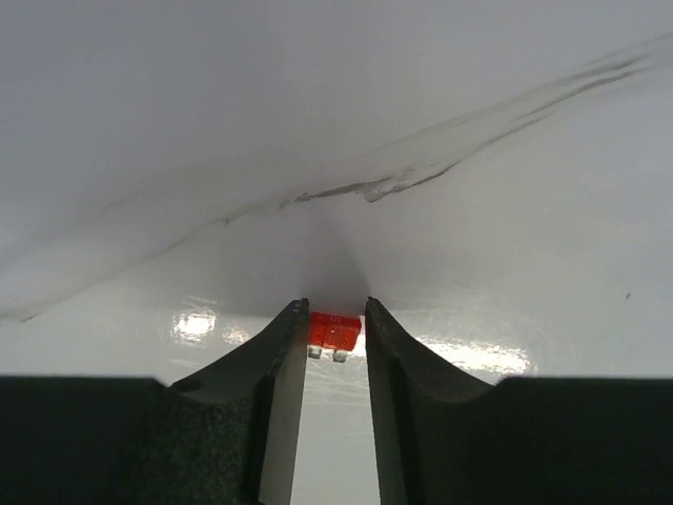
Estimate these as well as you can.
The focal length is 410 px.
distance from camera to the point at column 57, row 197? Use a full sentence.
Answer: Measured from the camera, the point at column 57, row 197 is 137 millimeters away.
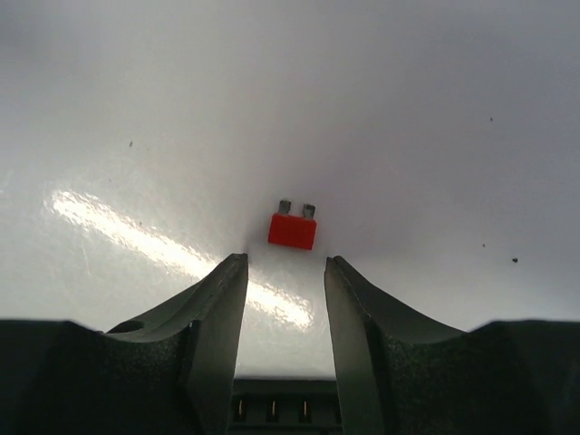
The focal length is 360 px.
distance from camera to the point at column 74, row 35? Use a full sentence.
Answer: Measured from the camera, the point at column 74, row 35 is 128 millimeters away.
